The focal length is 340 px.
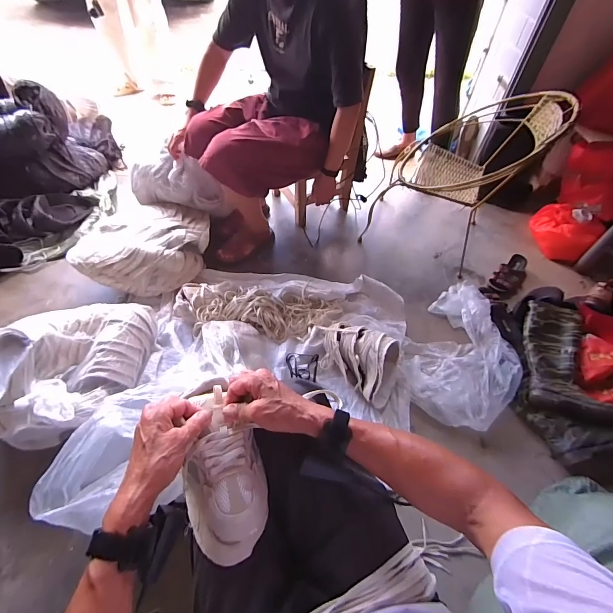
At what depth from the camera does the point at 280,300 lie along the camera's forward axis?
4.096 feet

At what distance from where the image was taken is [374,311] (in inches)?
50.05

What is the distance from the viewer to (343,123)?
42.86 inches

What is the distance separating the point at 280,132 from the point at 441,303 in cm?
84.4

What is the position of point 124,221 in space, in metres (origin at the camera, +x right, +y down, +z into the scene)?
(-0.664, -0.311, 1.248)

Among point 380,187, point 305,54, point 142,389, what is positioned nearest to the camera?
point 142,389

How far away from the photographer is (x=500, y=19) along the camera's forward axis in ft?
5.369

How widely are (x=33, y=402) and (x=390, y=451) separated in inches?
34.20

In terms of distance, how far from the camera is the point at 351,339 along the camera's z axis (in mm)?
1062

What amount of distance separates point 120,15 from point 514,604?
2880 millimetres

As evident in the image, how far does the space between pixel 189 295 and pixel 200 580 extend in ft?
2.801

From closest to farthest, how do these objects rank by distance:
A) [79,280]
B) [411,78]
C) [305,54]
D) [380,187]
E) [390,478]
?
[390,478] < [305,54] < [79,280] < [380,187] < [411,78]

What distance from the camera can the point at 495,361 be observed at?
3.601 ft

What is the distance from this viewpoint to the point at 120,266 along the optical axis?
45.30 inches

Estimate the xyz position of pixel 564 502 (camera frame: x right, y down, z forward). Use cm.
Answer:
(60.7, 46.1, 80.7)

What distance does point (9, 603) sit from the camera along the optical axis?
0.774 m

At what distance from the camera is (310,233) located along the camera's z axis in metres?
1.608

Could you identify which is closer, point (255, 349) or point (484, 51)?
point (255, 349)

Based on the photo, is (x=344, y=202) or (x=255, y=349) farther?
(x=344, y=202)

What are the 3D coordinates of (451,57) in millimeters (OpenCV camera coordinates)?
(604, -1034, 1426)

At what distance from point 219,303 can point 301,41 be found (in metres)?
0.828

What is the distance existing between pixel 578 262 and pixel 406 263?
729mm

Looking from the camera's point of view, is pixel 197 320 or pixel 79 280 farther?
pixel 79 280
